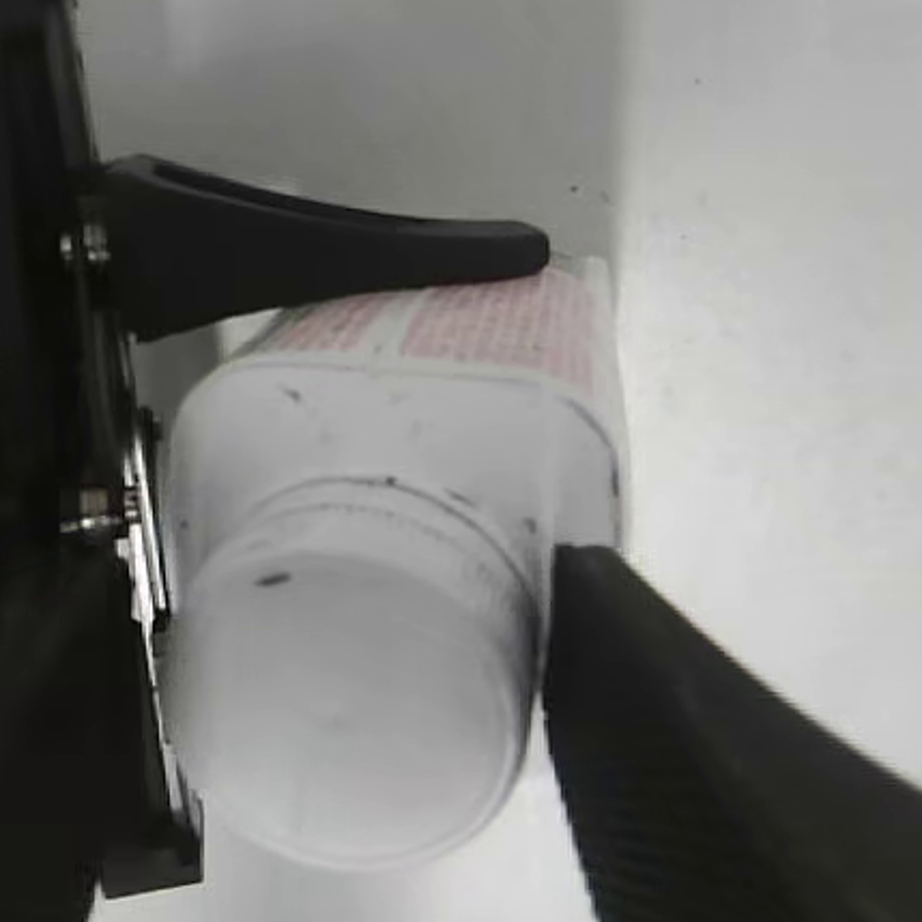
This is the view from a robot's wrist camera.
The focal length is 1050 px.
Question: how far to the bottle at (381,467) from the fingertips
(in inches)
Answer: About 0.8 inches

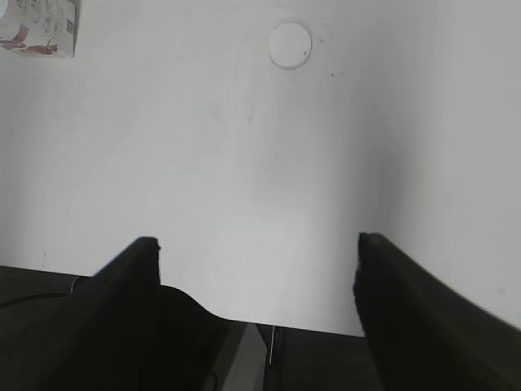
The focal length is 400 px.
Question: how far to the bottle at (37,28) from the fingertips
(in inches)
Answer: About 12.4 inches

